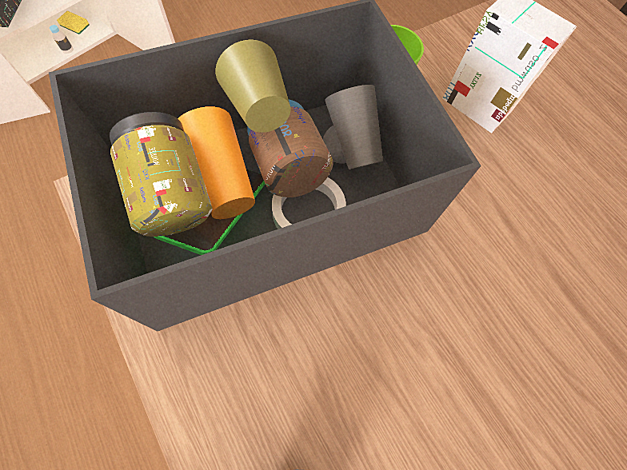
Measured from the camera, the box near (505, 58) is fifty-two centimetres away.
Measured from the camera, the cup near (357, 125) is forty-eight centimetres away.
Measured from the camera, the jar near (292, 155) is forty-five centimetres away.
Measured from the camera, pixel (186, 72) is forty-seven centimetres away.
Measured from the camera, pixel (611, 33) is seventy-two centimetres away.
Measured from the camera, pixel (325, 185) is fifty-four centimetres away.
